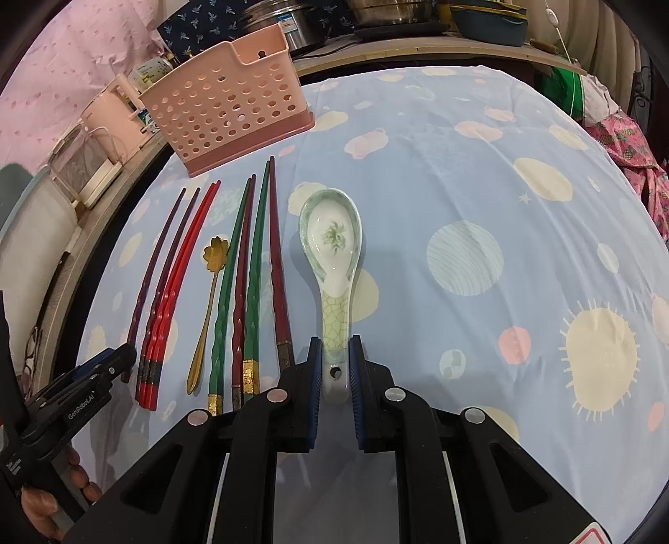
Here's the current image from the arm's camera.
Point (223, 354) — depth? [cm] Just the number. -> 14.6
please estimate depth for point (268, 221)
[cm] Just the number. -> 19.6
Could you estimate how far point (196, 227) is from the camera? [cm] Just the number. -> 22.3
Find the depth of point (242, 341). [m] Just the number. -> 0.146
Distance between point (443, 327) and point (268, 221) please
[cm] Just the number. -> 14.8
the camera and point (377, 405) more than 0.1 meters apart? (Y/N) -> N.
